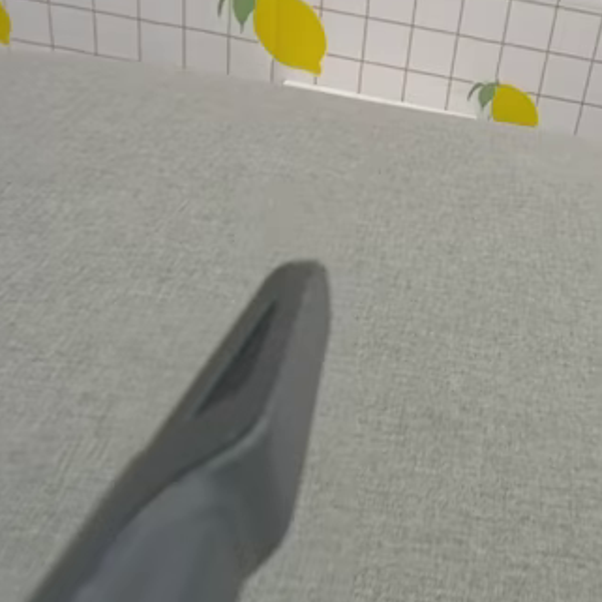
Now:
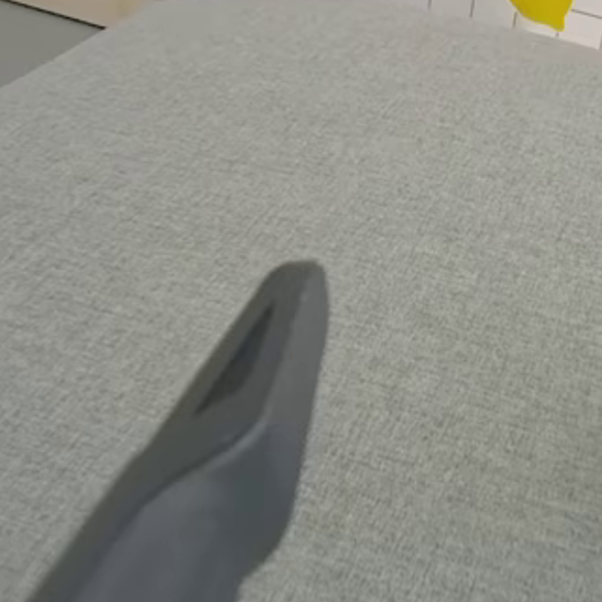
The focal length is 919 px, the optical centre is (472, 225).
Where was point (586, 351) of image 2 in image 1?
hidden
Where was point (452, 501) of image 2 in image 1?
hidden
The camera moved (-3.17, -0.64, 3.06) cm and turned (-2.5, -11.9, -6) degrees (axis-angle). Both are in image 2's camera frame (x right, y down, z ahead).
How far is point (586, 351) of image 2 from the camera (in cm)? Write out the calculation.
In image 1: hidden, so can't triangulate
Estimated depth ≈ 26.2 cm
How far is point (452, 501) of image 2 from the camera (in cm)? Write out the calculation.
In image 1: hidden, so can't triangulate
Estimated depth ≈ 21.7 cm
